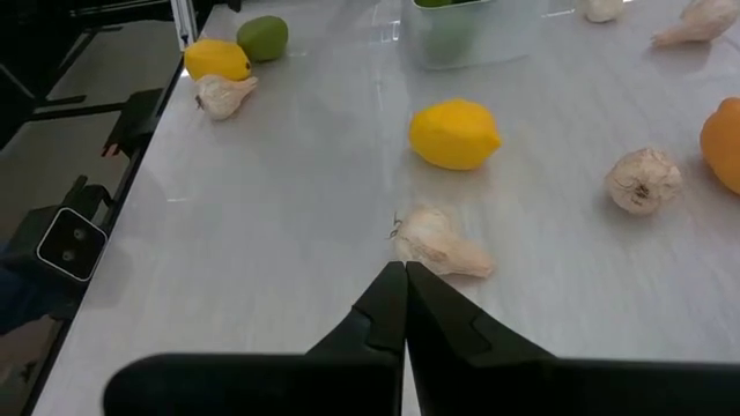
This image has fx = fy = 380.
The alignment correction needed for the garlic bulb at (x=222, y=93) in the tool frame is 150 millimeters left and 35 millimeters up.
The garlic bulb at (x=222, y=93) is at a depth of 347 millimeters.
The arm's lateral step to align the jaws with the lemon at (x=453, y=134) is 47 millimeters right.
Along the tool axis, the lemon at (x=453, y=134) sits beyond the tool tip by 174 millimeters.
